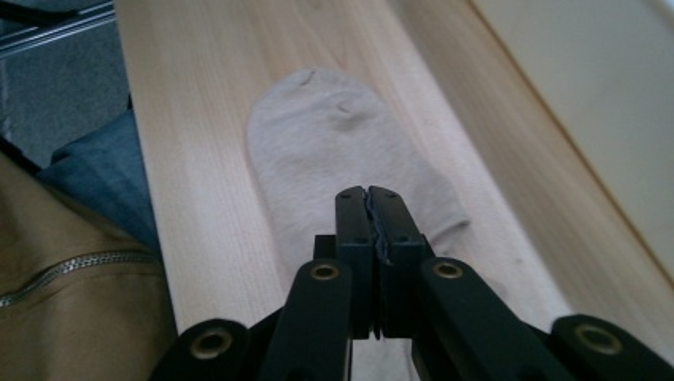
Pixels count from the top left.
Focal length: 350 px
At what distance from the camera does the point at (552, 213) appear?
16.6 centimeters
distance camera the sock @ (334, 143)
18.7 centimeters
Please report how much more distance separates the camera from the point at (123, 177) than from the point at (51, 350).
12.0 centimeters
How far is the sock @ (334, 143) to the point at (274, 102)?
4.5 centimeters
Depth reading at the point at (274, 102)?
19.9 centimeters
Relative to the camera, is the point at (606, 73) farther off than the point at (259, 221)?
no
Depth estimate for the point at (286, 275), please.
16.6 centimeters
